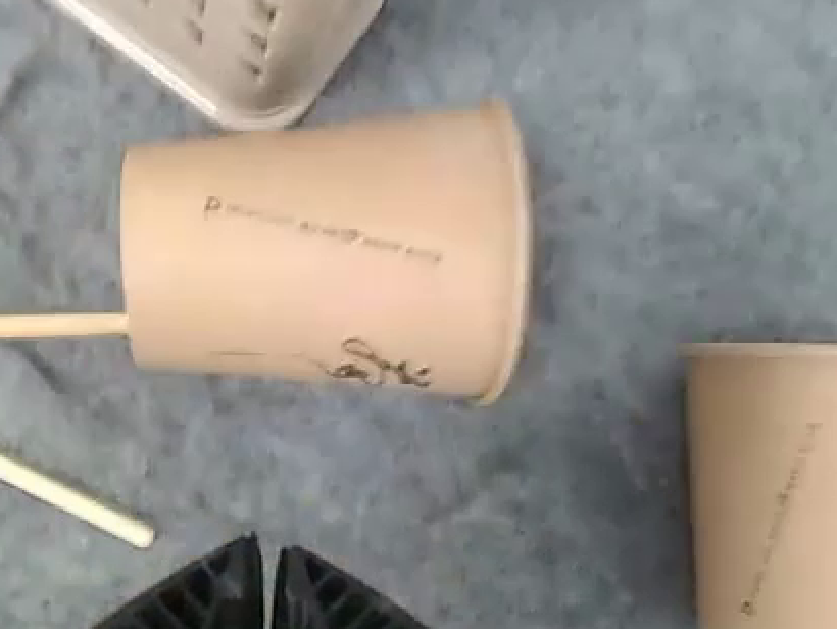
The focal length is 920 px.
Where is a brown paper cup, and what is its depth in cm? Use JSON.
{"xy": [346, 252], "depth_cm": 19.4}
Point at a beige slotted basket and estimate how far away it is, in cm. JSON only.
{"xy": [241, 21], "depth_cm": 20.4}
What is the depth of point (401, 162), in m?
0.195
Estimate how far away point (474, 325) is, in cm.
20.1
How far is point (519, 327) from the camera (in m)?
0.201
